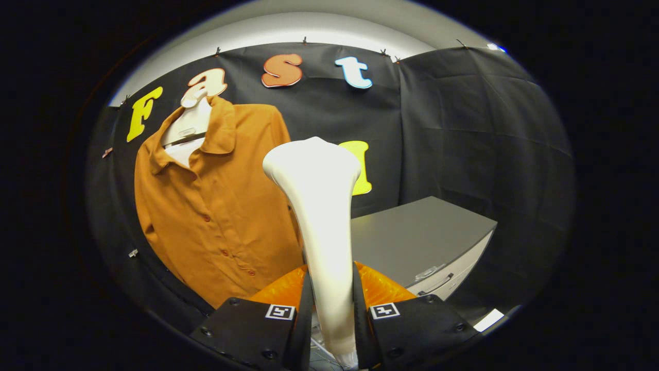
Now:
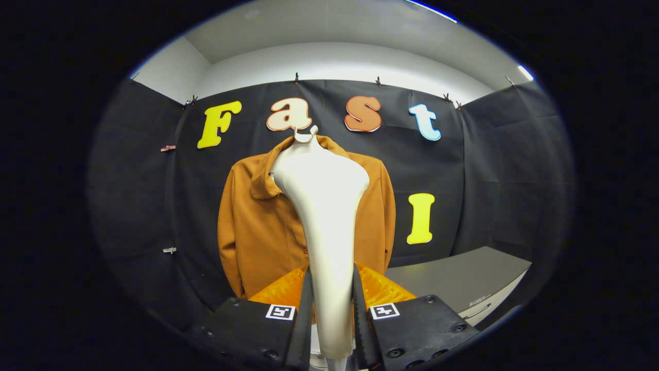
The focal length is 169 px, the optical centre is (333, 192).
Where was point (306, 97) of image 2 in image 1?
[224, 66]
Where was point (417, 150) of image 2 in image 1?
[345, 99]
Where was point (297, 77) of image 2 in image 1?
[218, 51]
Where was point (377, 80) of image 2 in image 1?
[303, 40]
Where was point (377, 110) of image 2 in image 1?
[297, 65]
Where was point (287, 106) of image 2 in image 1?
[203, 78]
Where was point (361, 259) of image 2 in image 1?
[263, 220]
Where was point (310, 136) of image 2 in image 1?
[199, 99]
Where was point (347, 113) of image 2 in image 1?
[264, 72]
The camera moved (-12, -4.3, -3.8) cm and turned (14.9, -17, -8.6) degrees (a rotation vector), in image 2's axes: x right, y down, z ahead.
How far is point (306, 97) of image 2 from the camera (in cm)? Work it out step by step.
Same point in image 1: (224, 66)
Lens distortion: too large to triangulate
Depth by eye ≈ 76.6 cm
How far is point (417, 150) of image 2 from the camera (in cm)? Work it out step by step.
Same point in image 1: (345, 99)
Lens distortion: too large to triangulate
Depth by eye ≈ 83.0 cm
